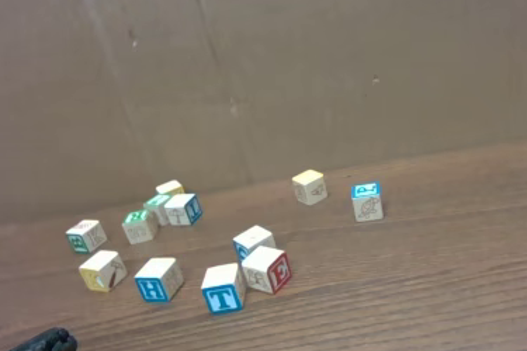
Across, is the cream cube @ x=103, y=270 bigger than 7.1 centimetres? no
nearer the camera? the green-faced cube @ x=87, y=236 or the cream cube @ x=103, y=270 the cream cube
